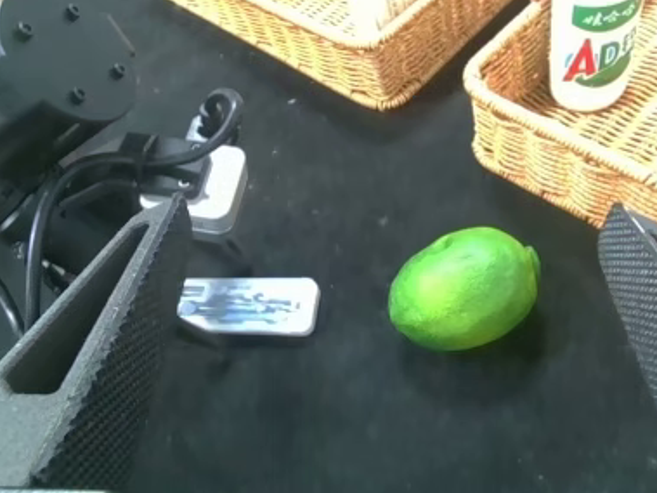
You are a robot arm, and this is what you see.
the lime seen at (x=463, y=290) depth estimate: 28.4 cm
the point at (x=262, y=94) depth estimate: 50.5 cm
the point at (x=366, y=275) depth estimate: 37.3 cm
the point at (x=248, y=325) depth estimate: 36.9 cm
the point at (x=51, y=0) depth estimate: 22.4 cm
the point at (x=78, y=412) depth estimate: 7.6 cm
